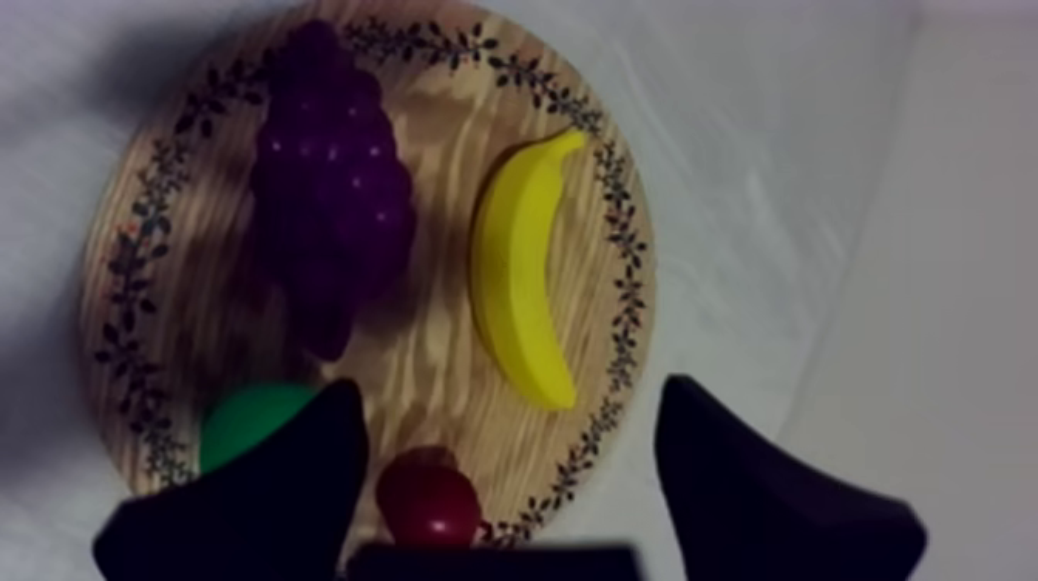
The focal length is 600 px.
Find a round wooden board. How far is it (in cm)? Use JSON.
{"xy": [448, 363], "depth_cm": 29.6}
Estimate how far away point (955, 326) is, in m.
0.461
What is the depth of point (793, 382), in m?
0.522
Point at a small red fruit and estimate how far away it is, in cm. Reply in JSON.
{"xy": [428, 499], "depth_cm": 26.3}
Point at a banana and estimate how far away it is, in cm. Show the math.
Pixel: (527, 271)
Edges: (521, 395), (530, 143)
Size in pixels = sqrt((530 - 521)^2 + (395 - 143)^2) = 252 px
Real size: about 12.4 cm
Depth = focal length * real size / size in pixels = 600 * 12.4 / 252 = 29.5 cm
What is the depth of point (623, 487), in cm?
39.6
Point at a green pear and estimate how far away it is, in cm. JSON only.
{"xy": [254, 421], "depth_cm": 20.2}
